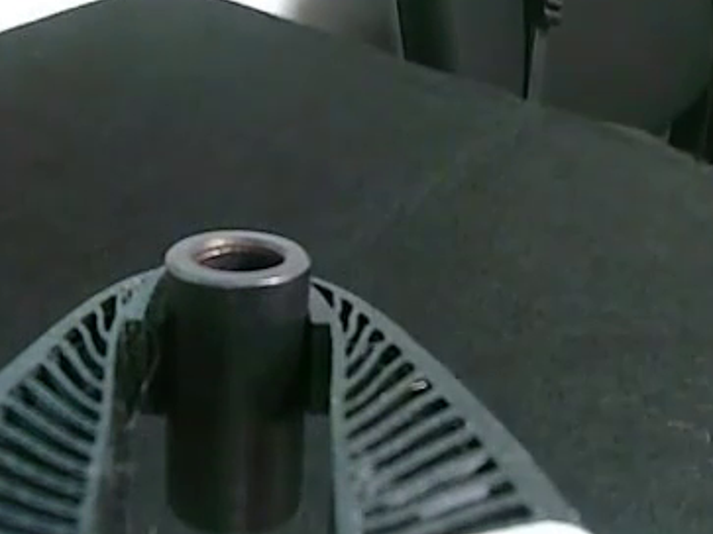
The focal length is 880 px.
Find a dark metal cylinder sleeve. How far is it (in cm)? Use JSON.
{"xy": [234, 285], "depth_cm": 11.9}
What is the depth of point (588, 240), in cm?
37.6
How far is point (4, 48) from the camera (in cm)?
54.2
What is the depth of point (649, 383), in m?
0.306
